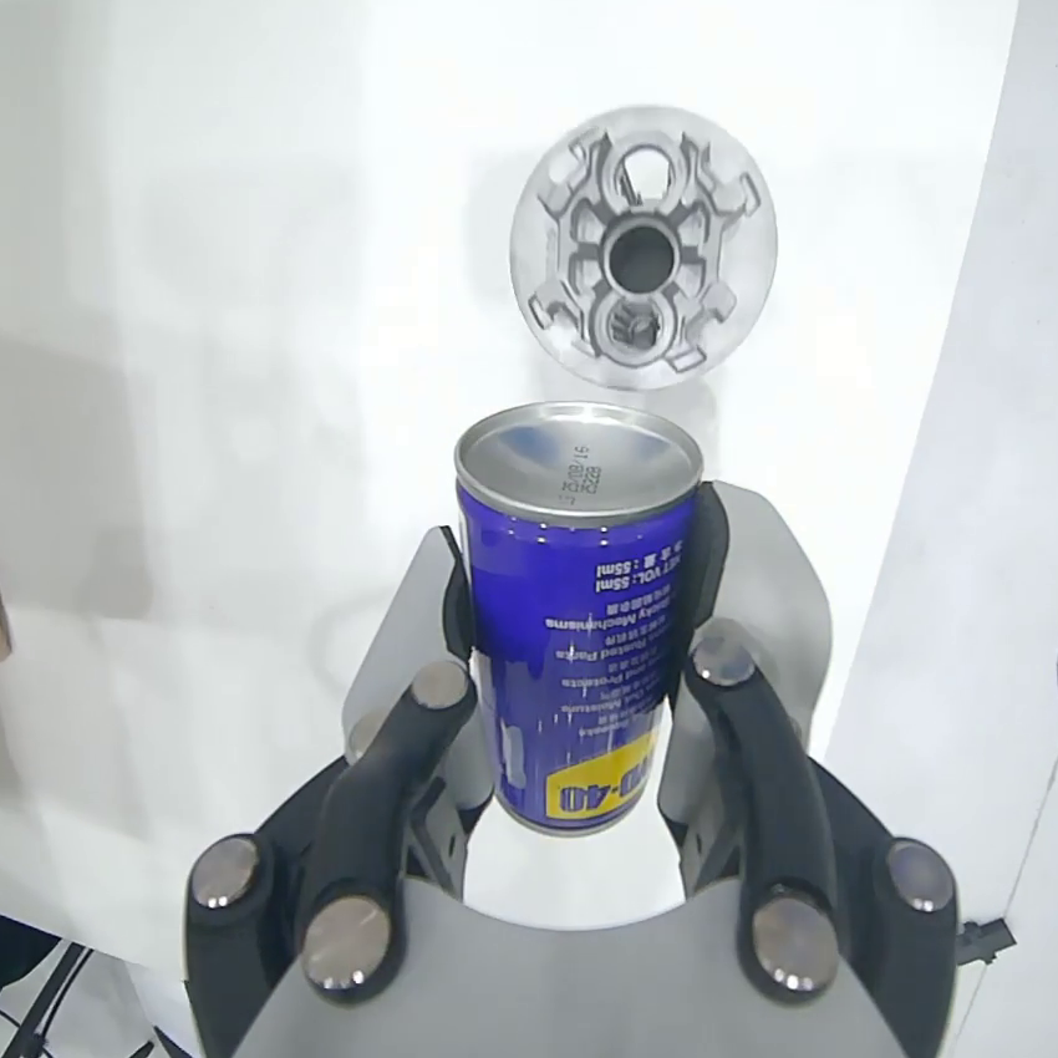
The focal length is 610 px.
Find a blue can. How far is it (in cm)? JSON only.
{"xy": [575, 498], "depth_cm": 9.4}
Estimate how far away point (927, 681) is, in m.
0.765
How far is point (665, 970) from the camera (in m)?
0.058
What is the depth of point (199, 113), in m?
0.187
